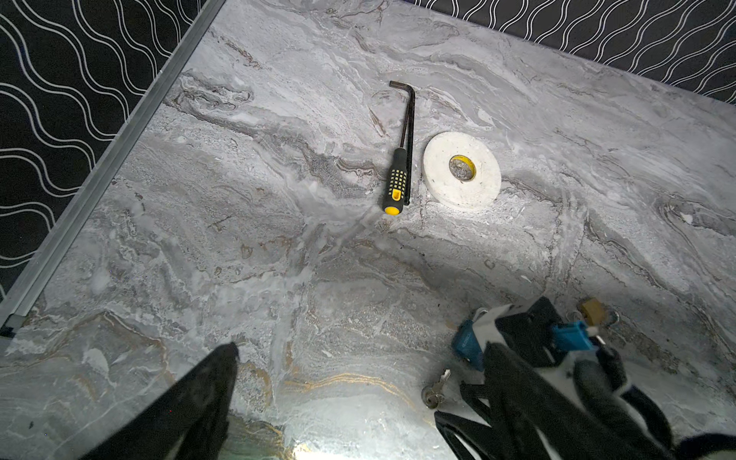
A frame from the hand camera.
Q1. From the camera's view, which side of the gripper, left or right, is opposite the side the tape roll is on?
A1. left

Q2. In a 180-degree rotated copy of this photo, is the gripper to the left of the tape roll?
A2. no

